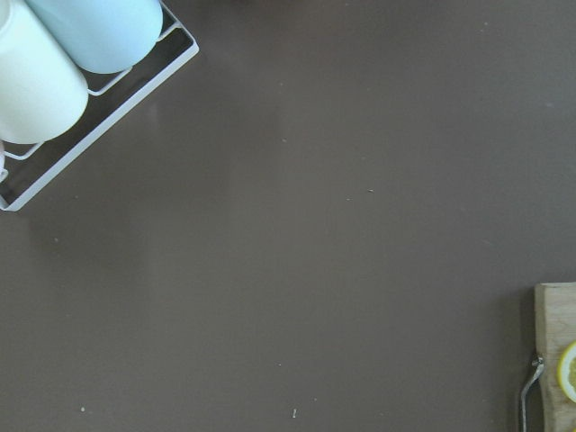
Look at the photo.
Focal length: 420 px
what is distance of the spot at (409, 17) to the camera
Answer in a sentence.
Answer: The distance between the camera and the spot at (409, 17) comes out to 15.1 in.
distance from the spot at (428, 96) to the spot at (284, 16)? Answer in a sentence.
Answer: As the crow flies, the spot at (428, 96) to the spot at (284, 16) is 6.0 in.
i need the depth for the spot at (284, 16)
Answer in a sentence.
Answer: The range from the camera to the spot at (284, 16) is 15.2 in.
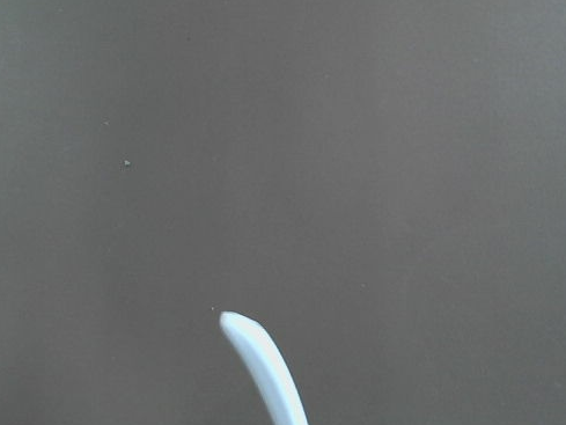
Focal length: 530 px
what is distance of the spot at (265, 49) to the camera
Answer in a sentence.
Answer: The distance between the camera and the spot at (265, 49) comes out to 11.7 in.
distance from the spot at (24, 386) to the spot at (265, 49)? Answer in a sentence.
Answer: As the crow flies, the spot at (24, 386) to the spot at (265, 49) is 8.9 in.
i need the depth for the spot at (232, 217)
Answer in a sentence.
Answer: The range from the camera to the spot at (232, 217) is 10.9 in.
